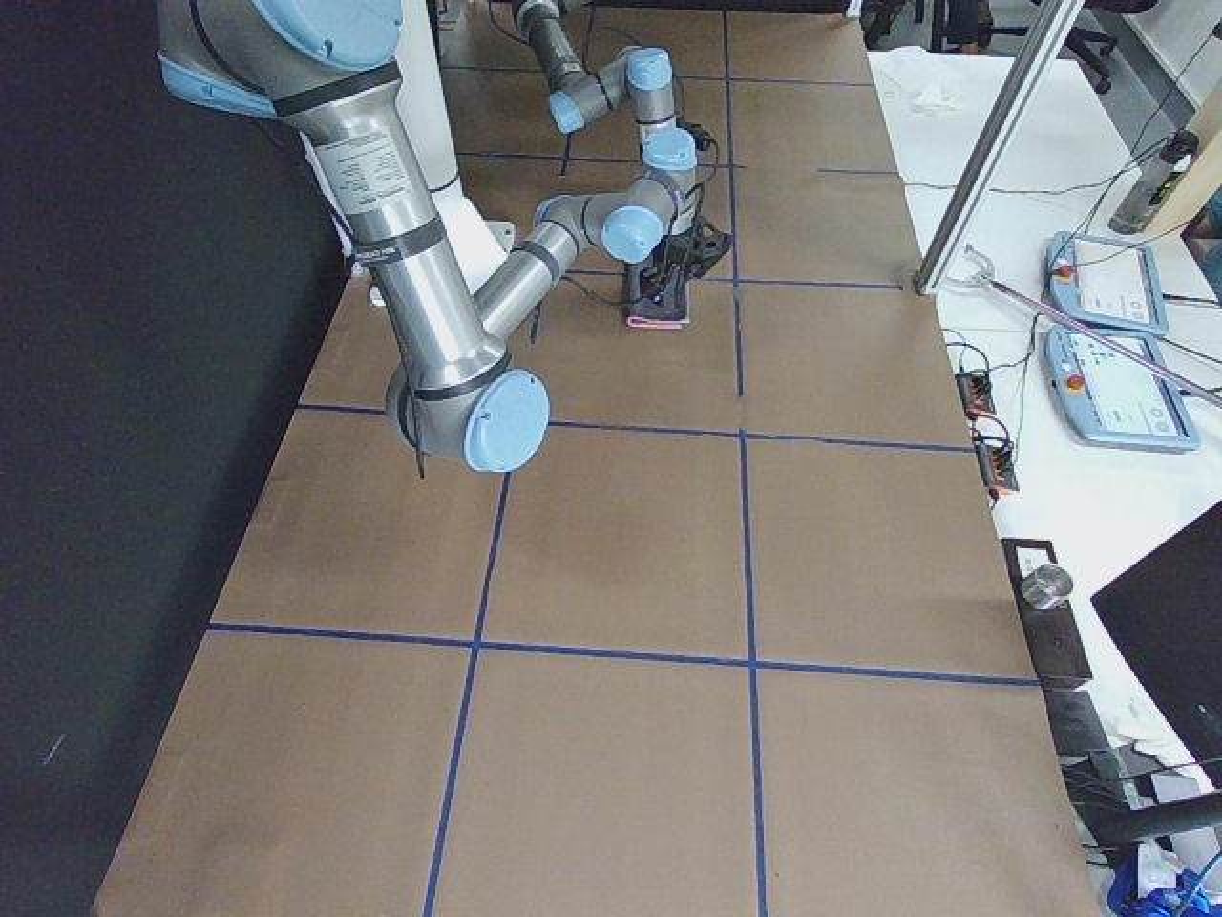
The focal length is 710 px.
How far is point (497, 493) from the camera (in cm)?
116.4
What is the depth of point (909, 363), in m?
1.330
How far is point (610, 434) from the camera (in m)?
1.231
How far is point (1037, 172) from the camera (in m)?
1.864
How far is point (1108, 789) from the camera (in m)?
0.991
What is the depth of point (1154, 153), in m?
1.613
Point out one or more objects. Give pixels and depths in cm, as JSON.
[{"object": "pink towel", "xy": [636, 321], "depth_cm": 139.0}, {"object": "reacher grabber stick", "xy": [986, 277], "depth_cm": 159.4}, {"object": "black monitor", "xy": [1161, 616], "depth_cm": 89.0}, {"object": "small metal cup", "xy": [1045, 587], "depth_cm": 108.1}, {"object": "crumpled white tissue", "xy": [930, 102], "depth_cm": 203.7}, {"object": "aluminium frame post", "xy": [1043, 29], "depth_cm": 102.0}]
